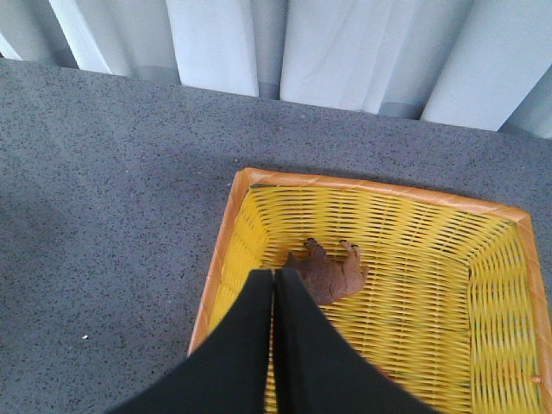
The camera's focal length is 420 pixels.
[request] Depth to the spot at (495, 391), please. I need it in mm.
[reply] The spot at (495, 391) sits about 364 mm away.
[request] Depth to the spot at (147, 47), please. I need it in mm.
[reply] The spot at (147, 47) sits about 533 mm away.
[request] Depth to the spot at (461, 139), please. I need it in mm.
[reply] The spot at (461, 139) sits about 525 mm away.
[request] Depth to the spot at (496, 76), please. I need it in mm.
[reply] The spot at (496, 76) sits about 448 mm away.
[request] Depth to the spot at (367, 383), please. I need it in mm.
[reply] The spot at (367, 383) sits about 64 mm away.
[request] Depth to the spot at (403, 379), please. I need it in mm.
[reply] The spot at (403, 379) sits about 383 mm away.
